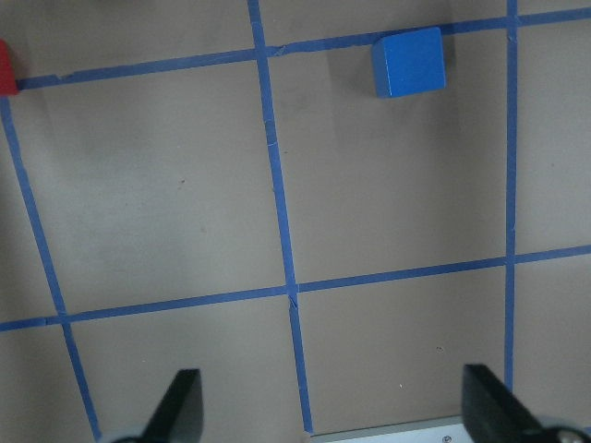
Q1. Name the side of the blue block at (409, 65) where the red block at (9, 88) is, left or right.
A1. left

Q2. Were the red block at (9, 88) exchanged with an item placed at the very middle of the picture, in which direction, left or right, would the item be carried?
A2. left

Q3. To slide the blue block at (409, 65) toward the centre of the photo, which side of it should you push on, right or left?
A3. right

